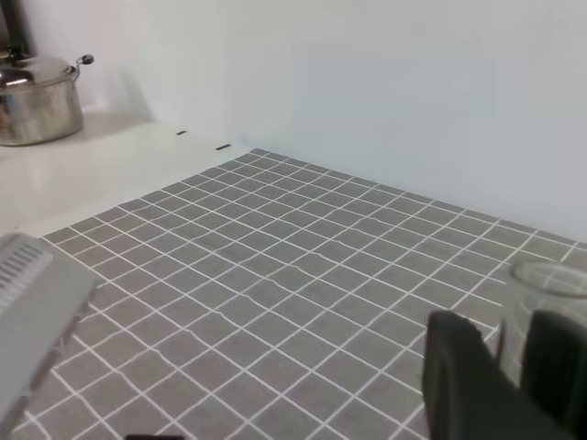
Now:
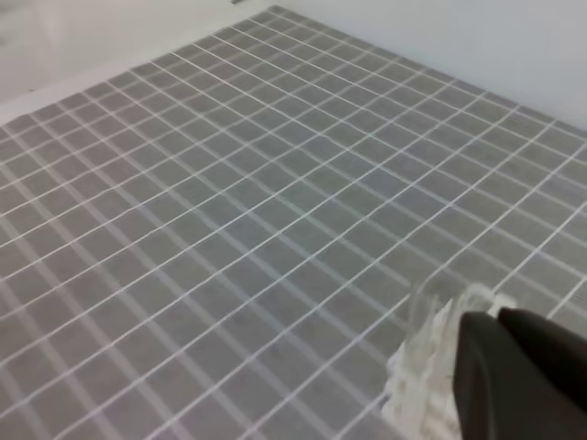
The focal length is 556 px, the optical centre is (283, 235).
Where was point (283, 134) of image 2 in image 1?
[276, 253]
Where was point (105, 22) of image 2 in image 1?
[95, 169]
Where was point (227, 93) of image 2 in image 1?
[217, 221]
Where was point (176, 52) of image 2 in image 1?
[165, 189]
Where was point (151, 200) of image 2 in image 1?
[143, 322]
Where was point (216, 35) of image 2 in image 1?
[204, 174]
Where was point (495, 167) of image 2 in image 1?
[491, 274]
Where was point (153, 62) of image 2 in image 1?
[143, 199]
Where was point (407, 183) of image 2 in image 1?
[407, 292]
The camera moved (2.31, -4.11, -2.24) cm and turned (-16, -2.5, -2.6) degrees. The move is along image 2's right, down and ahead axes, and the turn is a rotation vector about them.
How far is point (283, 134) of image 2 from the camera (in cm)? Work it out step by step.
Same point in image 1: (276, 253)
Lens distortion: small
With the camera's turn undone = (276, 253) rotated by (16, 2.5, 2.6) degrees = (303, 95)
Shift in y = 95 − 134 = -39 px
Pixels from centre = 95 − 235 = -140 px
Depth = (focal length × move down − pixels from centre × move ahead) ÷ shift = (556 × (-4.11) − (-140) × (-2.24)) ÷ (-39) = (-2285.16 − 313.6) ÷ (-39) = -2598.76 ÷ (-39) = 66.6 cm
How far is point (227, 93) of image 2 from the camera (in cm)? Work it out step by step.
Same point in image 1: (217, 221)
Lens distortion: small
With the camera's turn undone = (217, 221) rotated by (16, 2.5, 2.6) degrees = (243, 58)
Shift in y = 58 − 93 = -35 px
Pixels from centre = 58 − 235 = -177 px
Depth = (focal length × move down − pixels from centre × move ahead) ÷ shift = (556 × (-4.11) − (-177) × (-2.24)) ÷ (-35) = (-2285.16 − 396.48) ÷ (-35) = -2681.64 ÷ (-35) = 76.6 cm
